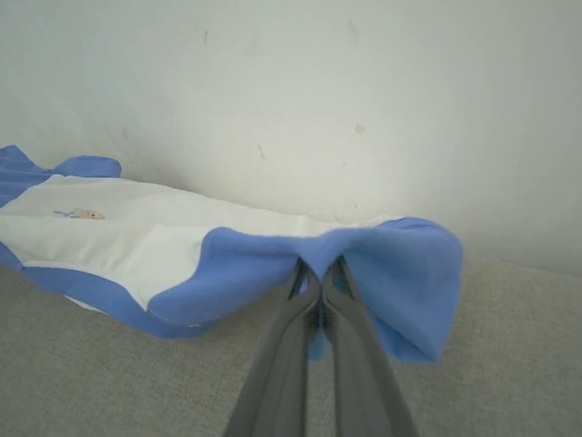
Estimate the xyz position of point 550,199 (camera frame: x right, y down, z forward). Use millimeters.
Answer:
(262, -19, 272)

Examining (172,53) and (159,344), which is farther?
(172,53)

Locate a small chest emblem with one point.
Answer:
(85,213)

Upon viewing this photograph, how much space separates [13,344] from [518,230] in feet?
1.529

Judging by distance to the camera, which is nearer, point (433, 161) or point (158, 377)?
point (158, 377)

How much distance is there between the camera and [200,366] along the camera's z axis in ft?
0.634

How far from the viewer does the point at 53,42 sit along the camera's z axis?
1.182 feet

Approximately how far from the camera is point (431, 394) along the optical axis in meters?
0.165

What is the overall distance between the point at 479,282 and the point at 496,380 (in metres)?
0.077

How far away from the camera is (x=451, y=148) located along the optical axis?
275 millimetres

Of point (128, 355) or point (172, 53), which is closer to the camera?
point (128, 355)

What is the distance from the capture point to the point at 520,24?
0.626 ft

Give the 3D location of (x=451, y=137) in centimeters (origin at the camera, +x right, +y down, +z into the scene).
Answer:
(15.1, -7.7, 26.7)

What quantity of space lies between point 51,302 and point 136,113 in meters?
0.248

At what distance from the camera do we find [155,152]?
43.6cm

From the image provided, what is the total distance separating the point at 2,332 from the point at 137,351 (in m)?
0.110

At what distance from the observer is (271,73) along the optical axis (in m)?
0.290

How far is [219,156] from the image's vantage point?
39.7 cm
